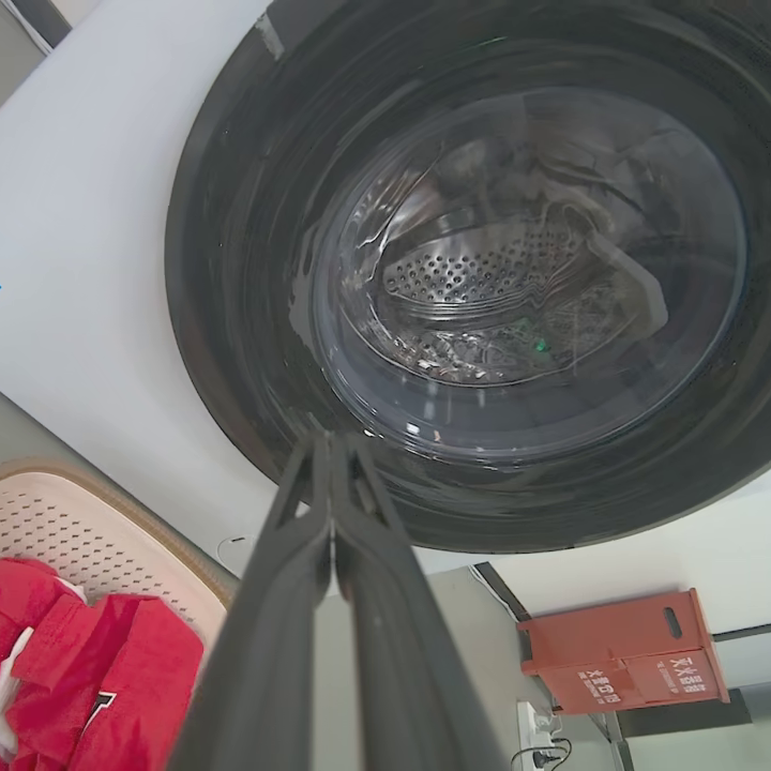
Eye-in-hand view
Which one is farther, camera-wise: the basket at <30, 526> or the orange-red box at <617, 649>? The orange-red box.
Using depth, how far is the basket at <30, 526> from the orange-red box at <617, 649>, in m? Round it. 1.46 m.
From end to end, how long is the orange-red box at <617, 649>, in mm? 467 mm.
